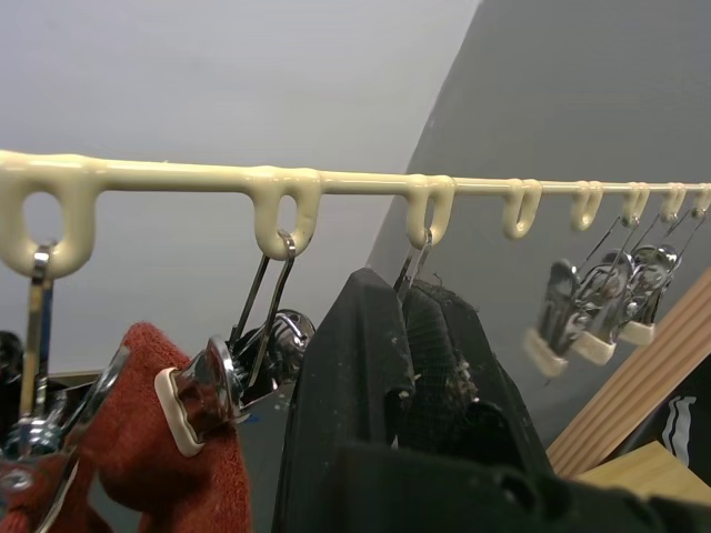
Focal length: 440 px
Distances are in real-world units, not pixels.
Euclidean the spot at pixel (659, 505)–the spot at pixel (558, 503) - 1.4 centimeters
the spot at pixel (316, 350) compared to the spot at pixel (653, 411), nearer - the spot at pixel (316, 350)
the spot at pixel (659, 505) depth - 5.1 centimeters
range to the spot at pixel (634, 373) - 48.9 centimeters
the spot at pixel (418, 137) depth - 101.4 centimeters
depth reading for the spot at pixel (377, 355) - 6.7 centimeters
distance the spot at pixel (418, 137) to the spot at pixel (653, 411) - 73.7 centimeters
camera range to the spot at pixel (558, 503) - 4.8 centimeters
